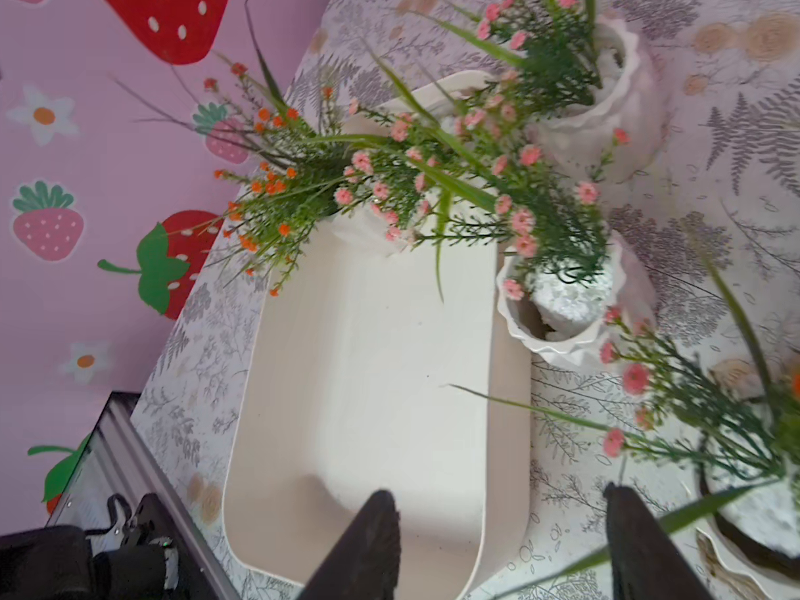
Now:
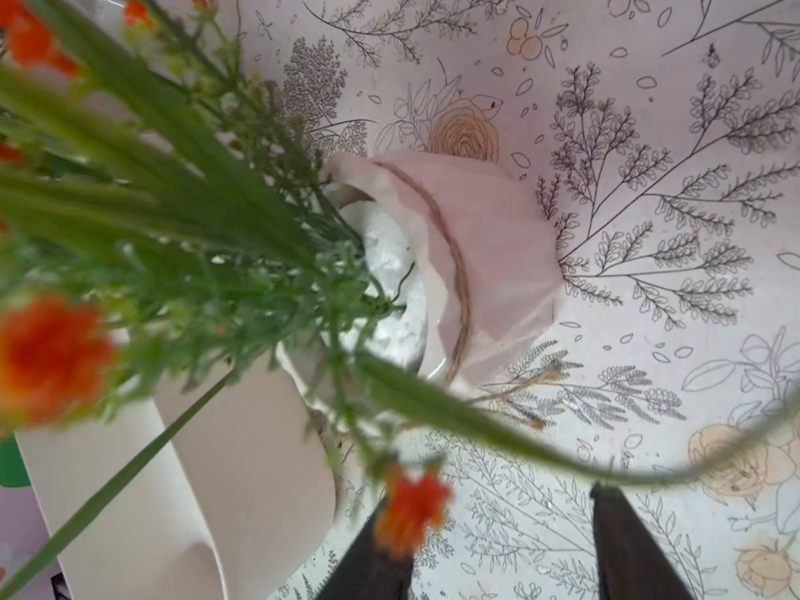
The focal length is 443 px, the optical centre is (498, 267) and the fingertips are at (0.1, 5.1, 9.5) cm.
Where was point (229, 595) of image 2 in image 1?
[477, 577]
